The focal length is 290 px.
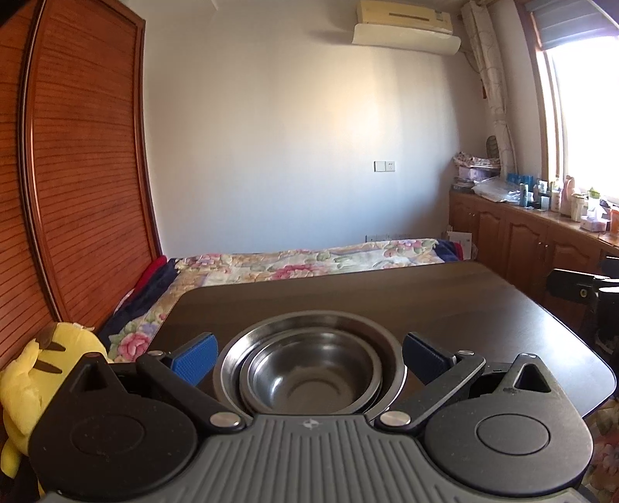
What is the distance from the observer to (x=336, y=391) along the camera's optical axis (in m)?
0.269

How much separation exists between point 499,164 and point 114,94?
2.460 m

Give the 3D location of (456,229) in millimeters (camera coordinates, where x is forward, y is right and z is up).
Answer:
(2134, 1183, 327)

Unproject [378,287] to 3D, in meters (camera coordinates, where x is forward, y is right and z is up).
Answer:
(0.533, 0.126, -0.035)

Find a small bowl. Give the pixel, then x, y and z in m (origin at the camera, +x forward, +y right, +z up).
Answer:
(309, 378), at (0.284, -0.002, -0.112)

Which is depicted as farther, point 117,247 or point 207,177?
point 207,177

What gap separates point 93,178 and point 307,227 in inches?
65.10

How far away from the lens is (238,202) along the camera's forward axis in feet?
7.056

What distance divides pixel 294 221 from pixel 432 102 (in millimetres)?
1518

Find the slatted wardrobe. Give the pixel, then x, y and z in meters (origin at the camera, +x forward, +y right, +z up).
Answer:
(77,174), at (0.680, -0.780, 0.314)

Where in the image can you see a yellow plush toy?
(35, 371)

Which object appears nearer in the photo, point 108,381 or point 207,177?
point 108,381

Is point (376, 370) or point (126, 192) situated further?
point (126, 192)

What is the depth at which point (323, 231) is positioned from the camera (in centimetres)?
226.4

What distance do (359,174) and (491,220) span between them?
104.5 cm

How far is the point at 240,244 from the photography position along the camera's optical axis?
226.7 centimetres

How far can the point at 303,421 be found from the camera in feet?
0.197

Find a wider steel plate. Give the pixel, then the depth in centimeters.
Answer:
[309,322], 31.5 centimeters

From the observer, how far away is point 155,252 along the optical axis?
1254 millimetres

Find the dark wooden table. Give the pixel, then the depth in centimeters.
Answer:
(444, 309), 44.0 centimeters

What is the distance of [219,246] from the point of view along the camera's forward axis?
2.262 meters

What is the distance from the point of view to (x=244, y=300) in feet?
1.719
